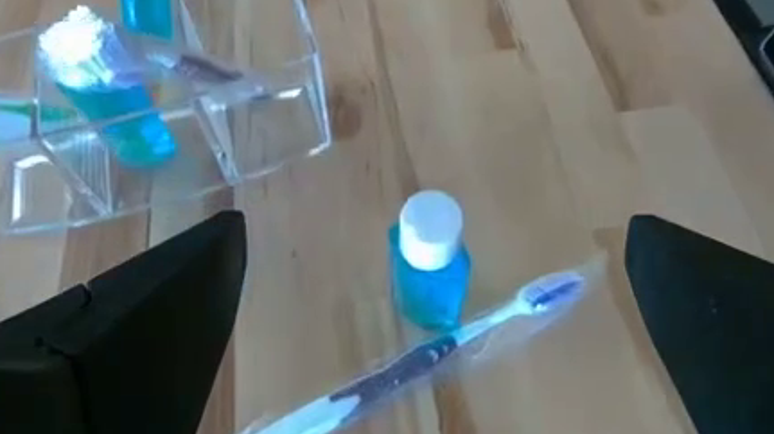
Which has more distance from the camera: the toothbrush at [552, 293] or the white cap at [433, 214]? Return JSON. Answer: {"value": "toothbrush"}
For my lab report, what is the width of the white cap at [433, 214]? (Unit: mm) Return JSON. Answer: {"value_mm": 22}
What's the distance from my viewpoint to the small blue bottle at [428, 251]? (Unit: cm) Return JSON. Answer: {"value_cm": 20.9}
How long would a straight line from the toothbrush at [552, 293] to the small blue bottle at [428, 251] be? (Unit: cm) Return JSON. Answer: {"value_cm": 10.2}
